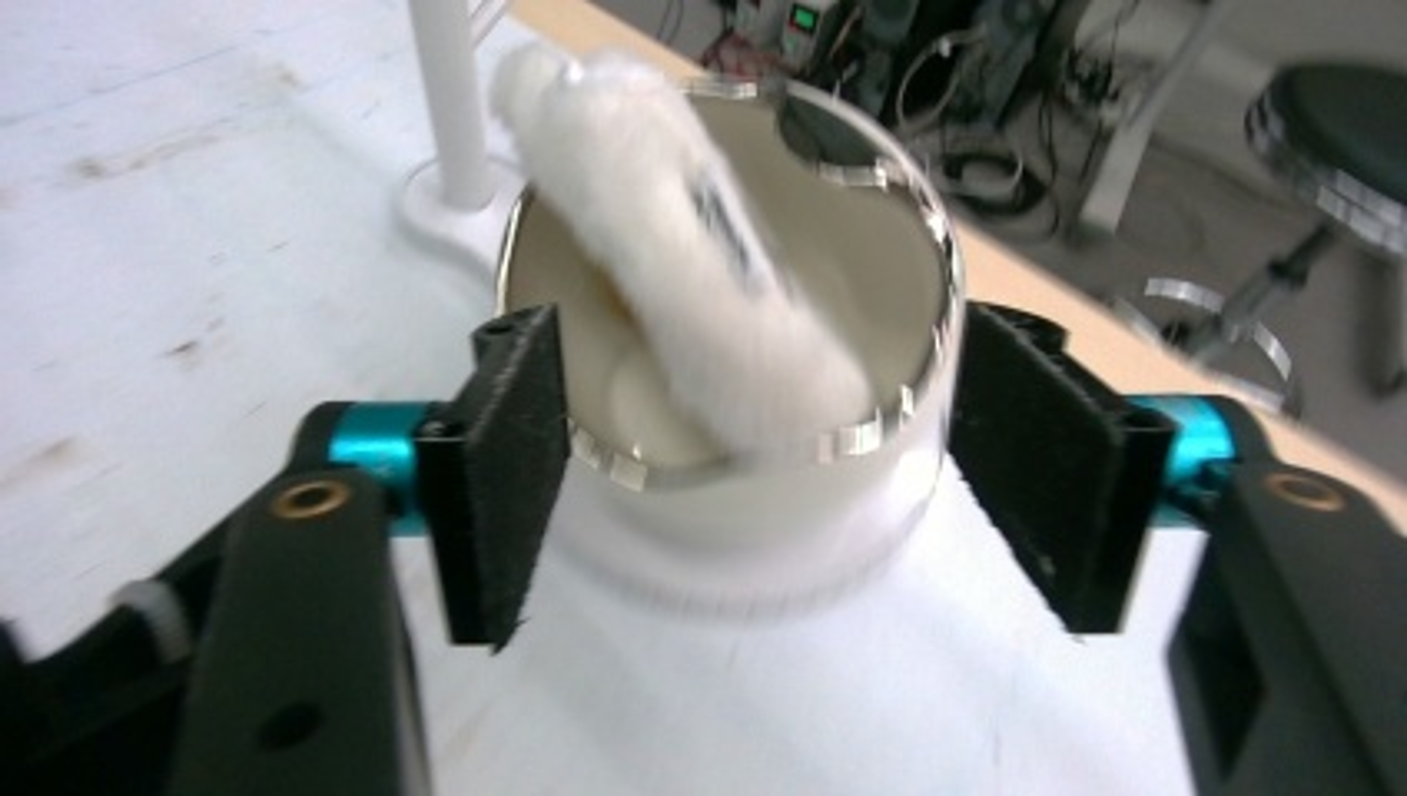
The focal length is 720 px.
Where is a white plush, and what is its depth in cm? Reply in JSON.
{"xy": [622, 160], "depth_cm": 13.4}
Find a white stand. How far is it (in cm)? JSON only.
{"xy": [462, 187], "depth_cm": 29.8}
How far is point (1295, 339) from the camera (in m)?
1.332
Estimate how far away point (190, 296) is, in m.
0.279
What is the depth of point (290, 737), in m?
0.049
